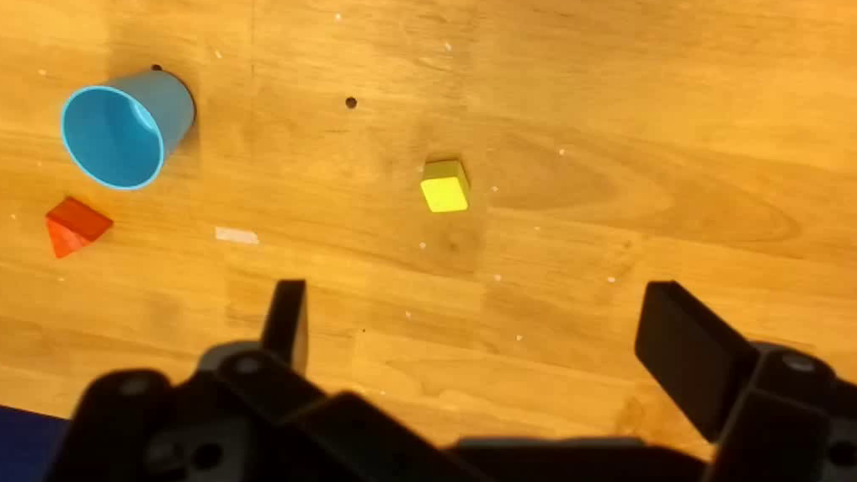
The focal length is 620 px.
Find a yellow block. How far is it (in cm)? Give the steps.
Location: (445, 187)
Opposite edges: (442, 161), (447, 211)
Size in the image = √((447 − 442)² + (211 − 161)²) = 50 px
True size ≈ 4.0 cm
Distance = focal length × true size ÷ size in the image = 620 × 4.0 ÷ 50 = 49.6 cm
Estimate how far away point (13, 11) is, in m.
0.494
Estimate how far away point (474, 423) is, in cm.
63.8
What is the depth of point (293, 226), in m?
0.553
